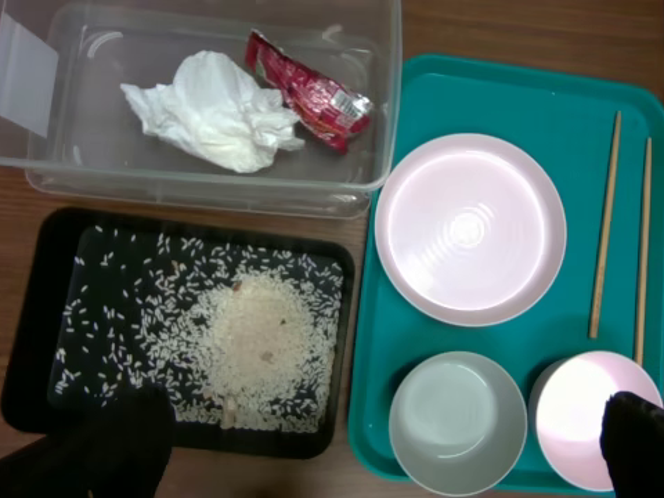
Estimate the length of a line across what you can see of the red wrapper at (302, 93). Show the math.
True span ≈ 12.7 cm
Endpoints: (245, 57), (360, 129)
Span in the image = √((360 - 245)² + (129 - 57)²) = 136 px
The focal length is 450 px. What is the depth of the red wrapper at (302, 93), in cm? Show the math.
Distance from the camera = focal length · true span / span in the image = 450 · 12.7 / 136 = 42.0 cm
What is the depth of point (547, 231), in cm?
44.5
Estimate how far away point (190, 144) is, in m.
0.390
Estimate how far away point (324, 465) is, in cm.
40.6
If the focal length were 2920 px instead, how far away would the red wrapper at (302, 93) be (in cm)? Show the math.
Distance from the camera = focal length · true span / span in the image = 2920 · 12.7 / 136 = 272.7 cm
